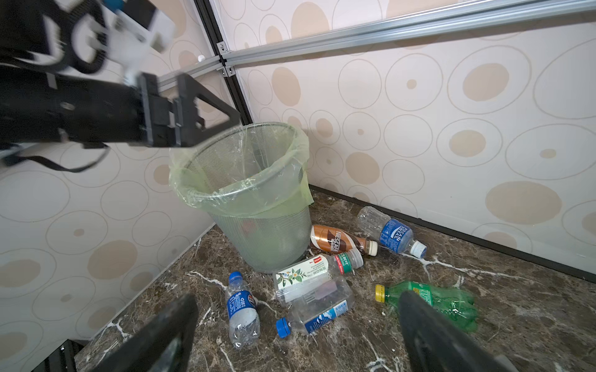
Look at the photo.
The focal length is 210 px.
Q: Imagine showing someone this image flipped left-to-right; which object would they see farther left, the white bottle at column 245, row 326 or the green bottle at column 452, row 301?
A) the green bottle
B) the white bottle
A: A) the green bottle
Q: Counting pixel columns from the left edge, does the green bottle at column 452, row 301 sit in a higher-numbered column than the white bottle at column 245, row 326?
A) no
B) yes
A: B) yes
